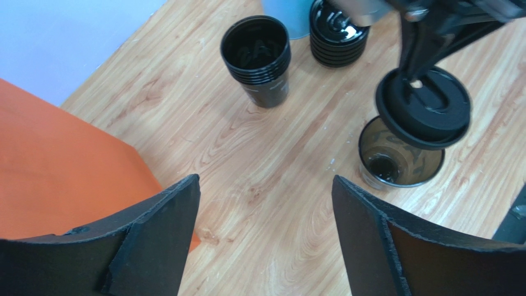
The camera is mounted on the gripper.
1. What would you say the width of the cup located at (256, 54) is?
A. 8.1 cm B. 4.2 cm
A.
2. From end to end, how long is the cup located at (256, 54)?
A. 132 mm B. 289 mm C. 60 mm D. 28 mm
A.
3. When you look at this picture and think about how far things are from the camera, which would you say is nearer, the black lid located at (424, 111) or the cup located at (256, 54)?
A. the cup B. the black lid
B.
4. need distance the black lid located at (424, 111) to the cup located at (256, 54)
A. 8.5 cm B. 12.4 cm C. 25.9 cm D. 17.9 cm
C.
